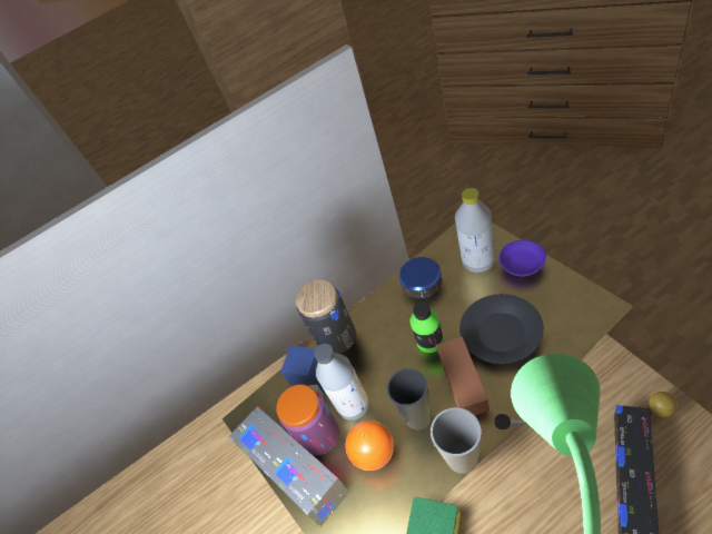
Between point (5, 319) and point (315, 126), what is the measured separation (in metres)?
0.754

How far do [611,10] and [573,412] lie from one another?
175.4cm

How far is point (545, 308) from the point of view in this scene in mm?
1058

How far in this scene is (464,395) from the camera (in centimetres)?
94.6

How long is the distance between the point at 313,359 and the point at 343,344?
69mm

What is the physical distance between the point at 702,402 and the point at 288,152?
1328 mm

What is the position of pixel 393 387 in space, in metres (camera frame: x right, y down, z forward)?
(0.061, 0.197, 0.927)

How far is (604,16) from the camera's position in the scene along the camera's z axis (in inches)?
73.79

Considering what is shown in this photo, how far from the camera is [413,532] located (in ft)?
2.740

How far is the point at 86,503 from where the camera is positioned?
3.413 feet

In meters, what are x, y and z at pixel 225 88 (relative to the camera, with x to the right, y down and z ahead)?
(-0.556, -0.759, 2.412)

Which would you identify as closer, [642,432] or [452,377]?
[642,432]

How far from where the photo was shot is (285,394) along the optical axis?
929mm

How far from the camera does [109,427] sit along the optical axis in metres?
1.456

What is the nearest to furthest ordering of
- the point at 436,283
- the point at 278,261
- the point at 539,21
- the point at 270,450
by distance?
the point at 270,450 → the point at 436,283 → the point at 278,261 → the point at 539,21

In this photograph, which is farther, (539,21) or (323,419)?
(539,21)

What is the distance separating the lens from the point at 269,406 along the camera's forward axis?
107.2 cm
